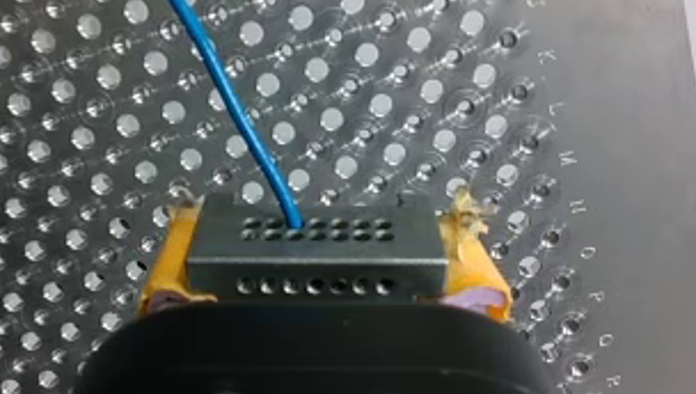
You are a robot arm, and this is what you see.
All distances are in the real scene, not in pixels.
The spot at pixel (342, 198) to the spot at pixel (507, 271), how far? Roughly 3.0 in.
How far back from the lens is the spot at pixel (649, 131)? Roughly 11.1 in.
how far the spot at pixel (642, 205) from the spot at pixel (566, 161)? Roughly 1.6 in.
